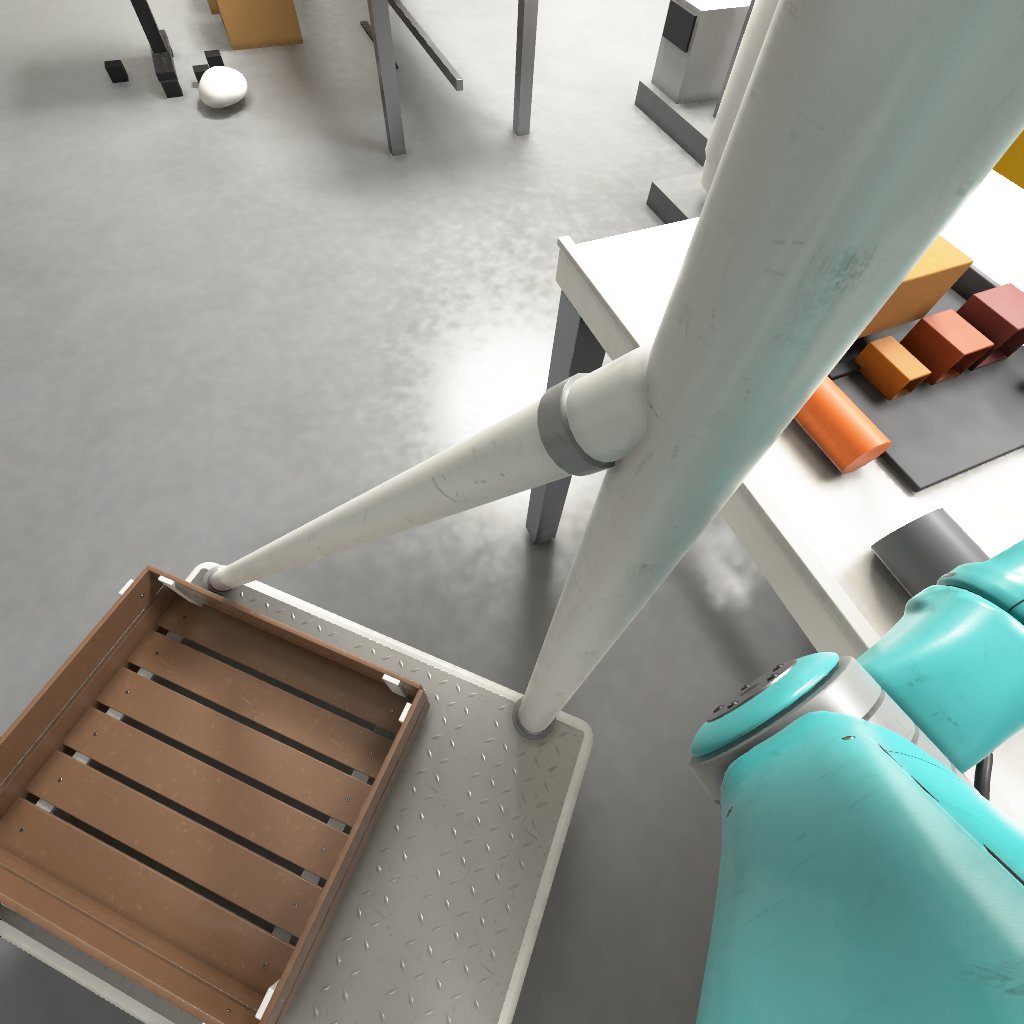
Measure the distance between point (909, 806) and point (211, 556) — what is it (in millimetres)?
1403

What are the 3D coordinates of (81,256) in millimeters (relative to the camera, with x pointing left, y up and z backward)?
(1504, 893, -1773)

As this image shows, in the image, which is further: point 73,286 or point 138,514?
point 73,286

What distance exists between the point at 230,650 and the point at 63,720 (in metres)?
0.243

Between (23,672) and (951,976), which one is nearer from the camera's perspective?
(951,976)

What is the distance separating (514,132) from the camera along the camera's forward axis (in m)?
2.348

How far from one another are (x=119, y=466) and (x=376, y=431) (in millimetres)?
678

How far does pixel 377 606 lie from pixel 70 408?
110.1 cm

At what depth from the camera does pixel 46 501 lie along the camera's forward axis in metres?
1.298

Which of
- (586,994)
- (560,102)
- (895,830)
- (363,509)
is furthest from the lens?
(560,102)

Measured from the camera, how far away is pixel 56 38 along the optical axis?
2.598 metres

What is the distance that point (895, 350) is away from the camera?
545 millimetres

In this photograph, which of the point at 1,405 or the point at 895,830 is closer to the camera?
the point at 895,830

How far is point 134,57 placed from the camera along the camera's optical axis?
253.5 centimetres

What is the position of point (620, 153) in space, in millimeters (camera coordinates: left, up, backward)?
(-492, 1625, -2300)

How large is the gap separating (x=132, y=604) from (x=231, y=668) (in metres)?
0.189

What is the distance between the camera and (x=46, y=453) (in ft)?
4.490

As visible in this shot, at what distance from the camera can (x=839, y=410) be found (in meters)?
0.495

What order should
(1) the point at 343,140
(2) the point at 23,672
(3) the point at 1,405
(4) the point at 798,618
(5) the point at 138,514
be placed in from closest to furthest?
(4) the point at 798,618 < (2) the point at 23,672 < (5) the point at 138,514 < (3) the point at 1,405 < (1) the point at 343,140

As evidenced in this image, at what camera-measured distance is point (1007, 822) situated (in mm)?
109

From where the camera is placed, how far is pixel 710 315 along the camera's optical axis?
0.143m

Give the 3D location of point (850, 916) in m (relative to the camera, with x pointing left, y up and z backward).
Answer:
(-0.056, -0.067, -0.085)

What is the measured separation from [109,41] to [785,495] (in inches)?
156.07
